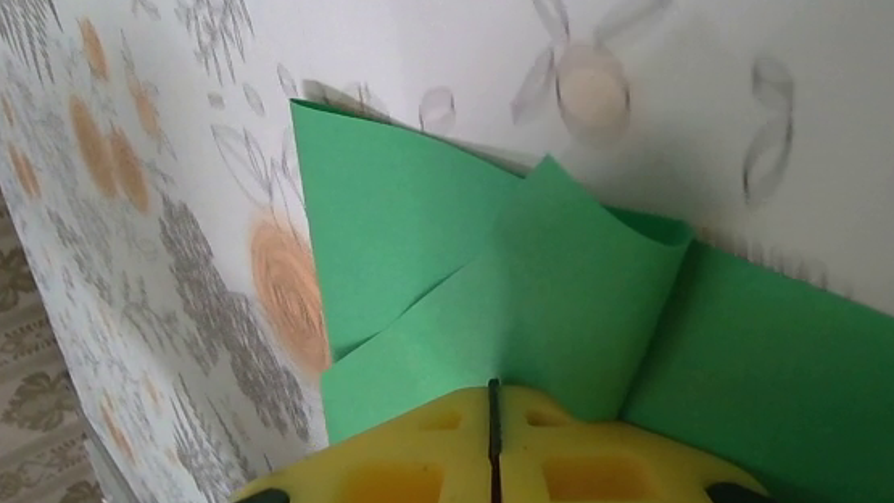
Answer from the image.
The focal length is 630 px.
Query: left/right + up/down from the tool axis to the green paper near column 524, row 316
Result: The move is 0.3 cm right and 2.1 cm up.
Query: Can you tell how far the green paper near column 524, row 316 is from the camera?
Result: Looks like 8.0 cm.
